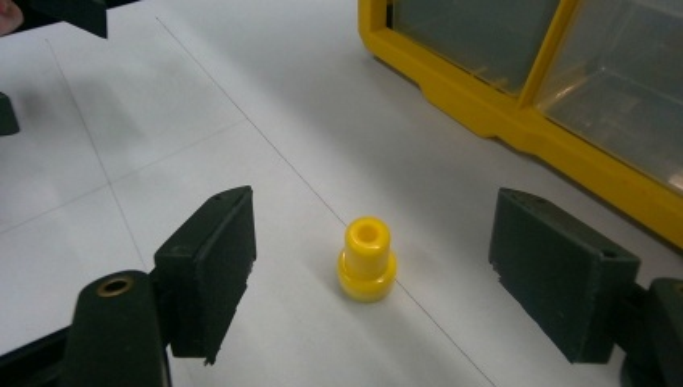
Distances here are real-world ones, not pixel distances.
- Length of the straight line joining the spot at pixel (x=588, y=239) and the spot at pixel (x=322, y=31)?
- 29 centimetres.
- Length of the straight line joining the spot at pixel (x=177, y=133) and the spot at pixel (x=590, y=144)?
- 24 centimetres.
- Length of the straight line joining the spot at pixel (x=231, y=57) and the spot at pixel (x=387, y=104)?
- 14 centimetres.
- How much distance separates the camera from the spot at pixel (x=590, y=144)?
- 17 centimetres.
